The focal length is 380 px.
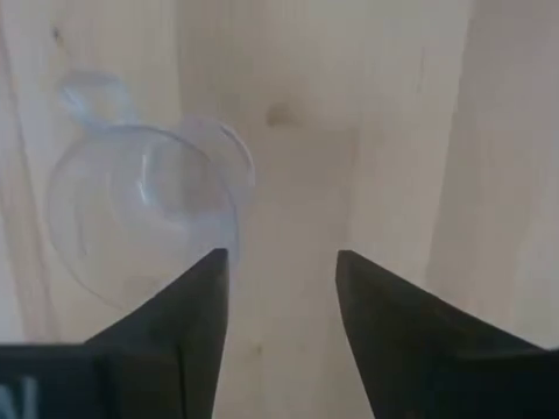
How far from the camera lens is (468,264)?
0.23 m

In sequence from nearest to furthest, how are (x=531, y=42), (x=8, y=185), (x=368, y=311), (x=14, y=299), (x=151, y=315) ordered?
(x=151, y=315) < (x=368, y=311) < (x=531, y=42) < (x=8, y=185) < (x=14, y=299)

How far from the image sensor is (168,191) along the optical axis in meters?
0.22

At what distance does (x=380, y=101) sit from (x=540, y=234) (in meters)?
0.12

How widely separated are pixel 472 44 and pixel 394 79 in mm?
38

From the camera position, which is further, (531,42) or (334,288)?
(334,288)

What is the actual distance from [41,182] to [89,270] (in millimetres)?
62

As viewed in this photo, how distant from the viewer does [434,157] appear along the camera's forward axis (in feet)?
0.68

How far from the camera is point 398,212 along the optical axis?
0.22 metres

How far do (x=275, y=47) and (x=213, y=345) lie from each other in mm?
156

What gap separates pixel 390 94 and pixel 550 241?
0.398ft

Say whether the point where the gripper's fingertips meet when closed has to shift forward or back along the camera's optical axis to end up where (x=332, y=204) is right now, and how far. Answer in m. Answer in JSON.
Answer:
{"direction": "forward", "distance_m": 0.107}

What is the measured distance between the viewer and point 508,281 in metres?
0.23

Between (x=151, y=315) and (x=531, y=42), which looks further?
(x=531, y=42)

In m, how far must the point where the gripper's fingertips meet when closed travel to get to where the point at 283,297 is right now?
0.13

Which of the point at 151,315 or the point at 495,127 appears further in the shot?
the point at 495,127

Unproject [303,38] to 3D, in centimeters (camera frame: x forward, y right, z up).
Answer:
(19.0, 1.2, 8.5)

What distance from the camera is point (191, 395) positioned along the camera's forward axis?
6.5cm

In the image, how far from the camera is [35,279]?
0.24m

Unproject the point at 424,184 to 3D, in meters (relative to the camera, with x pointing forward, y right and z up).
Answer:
(0.212, 0.078, 0.014)

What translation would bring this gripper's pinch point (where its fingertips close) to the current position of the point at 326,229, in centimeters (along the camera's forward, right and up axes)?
(11.2, 2.4, 0.7)

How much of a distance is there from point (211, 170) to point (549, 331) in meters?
0.22

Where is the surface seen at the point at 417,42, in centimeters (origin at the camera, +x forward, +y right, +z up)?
(19.0, 6.7, 8.1)

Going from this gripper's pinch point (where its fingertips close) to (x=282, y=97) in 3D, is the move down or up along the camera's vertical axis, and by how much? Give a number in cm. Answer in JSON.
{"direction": "up", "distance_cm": 7.7}

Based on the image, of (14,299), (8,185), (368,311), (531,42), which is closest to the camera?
(368,311)

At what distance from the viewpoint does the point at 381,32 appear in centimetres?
18.8

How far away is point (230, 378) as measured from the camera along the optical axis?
257 millimetres
